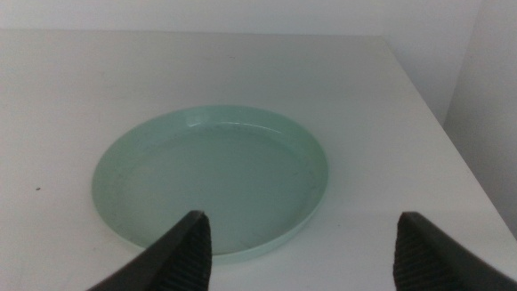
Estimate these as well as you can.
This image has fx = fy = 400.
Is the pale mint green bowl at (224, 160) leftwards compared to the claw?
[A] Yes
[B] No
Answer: A
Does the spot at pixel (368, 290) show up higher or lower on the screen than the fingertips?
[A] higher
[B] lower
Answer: B
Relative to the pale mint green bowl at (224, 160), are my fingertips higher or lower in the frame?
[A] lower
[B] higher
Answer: A
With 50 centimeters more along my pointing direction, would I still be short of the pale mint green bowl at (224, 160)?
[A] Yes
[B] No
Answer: B
